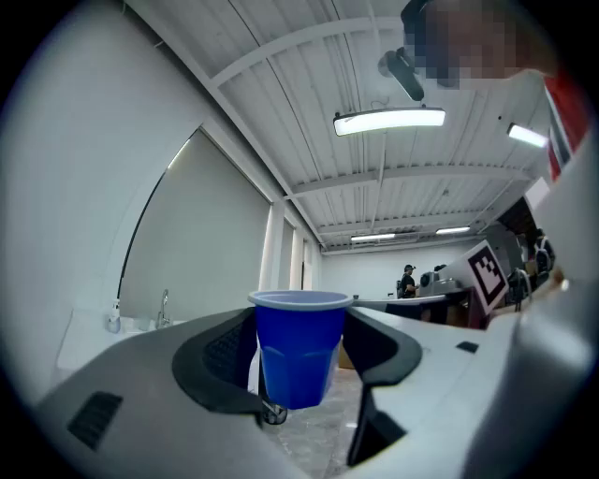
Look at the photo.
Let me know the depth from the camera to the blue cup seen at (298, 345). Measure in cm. Around 6 cm
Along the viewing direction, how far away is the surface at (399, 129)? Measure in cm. Around 124 cm
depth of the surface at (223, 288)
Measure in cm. Around 127 cm
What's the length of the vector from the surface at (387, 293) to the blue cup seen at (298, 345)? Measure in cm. Around 483 cm
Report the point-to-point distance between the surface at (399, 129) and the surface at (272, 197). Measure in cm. Around 203 cm
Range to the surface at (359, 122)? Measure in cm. Around 106 cm
